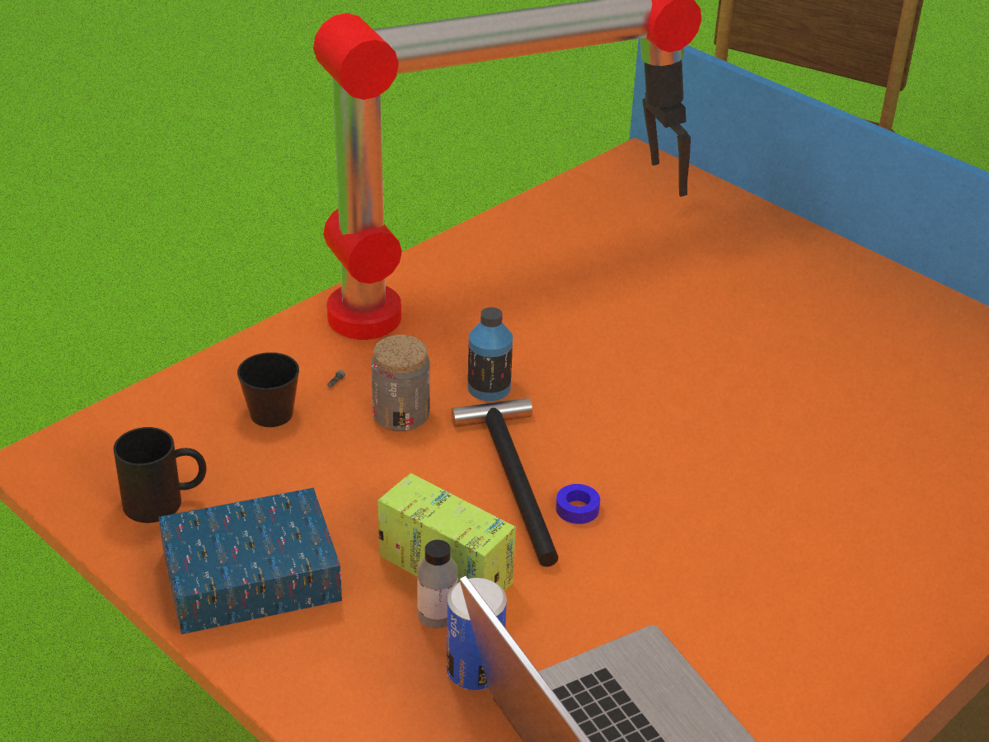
### Please report the distance between the lens and the box at (250, 560). [meters]
Depth: 1.83 meters.

### Which one is closer up, the point at (220, 536) or the point at (280, 373)?
The closer one is the point at (220, 536).

### Of the point at (741, 247) and the hammer at (512, 466), which has the smaller depth?
The closer one is the hammer at (512, 466).

### The point at (540, 417) or the point at (658, 680), which one's closer?
It looks like the point at (658, 680) is nearer.

### the depth at the bottle at (489, 357)? [meters]
2.14 meters, roughly.

### Distance of the point at (353, 185) from the lens? [meters]
2.16 meters, roughly.

### what is distance between the bottle at (489, 357) and the box at (250, 560)
[meters]
Just about 0.49 meters.

### Estimate the distance from the camera to the point at (351, 142). [meters]
2.12 meters from the camera.

